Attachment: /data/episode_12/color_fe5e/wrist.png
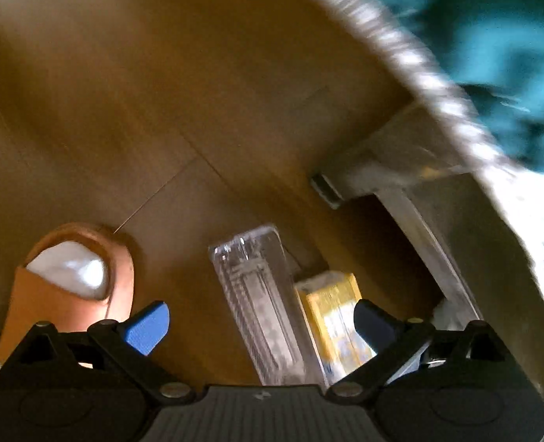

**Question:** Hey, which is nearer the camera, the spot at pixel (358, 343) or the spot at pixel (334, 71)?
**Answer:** spot at pixel (358, 343)

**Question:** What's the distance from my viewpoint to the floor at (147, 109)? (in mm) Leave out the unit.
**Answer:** 233

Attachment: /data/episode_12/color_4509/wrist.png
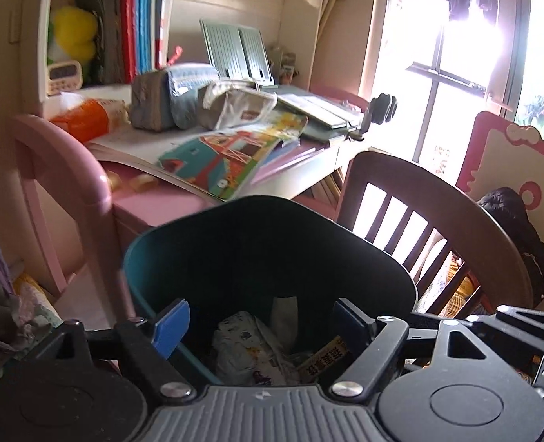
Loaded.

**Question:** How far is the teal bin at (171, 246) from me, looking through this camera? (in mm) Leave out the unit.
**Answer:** 276

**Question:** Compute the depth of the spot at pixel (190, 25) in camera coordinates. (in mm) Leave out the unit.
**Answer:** 748

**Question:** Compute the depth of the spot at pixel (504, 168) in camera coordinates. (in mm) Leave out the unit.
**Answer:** 849

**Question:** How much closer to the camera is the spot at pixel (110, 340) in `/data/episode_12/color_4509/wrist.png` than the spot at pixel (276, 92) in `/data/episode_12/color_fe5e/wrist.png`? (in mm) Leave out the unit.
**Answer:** 173

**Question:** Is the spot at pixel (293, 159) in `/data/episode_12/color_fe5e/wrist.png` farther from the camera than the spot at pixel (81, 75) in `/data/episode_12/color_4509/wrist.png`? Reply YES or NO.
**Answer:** NO

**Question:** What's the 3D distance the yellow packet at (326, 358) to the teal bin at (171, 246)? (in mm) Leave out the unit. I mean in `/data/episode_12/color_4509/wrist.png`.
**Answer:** 221

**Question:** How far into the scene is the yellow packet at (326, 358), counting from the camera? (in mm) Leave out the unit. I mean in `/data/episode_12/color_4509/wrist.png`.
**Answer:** 322

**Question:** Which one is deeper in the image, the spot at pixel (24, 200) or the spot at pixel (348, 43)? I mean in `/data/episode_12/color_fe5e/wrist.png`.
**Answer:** spot at pixel (348, 43)

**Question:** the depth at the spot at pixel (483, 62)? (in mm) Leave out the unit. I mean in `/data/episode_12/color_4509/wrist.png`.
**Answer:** 1840

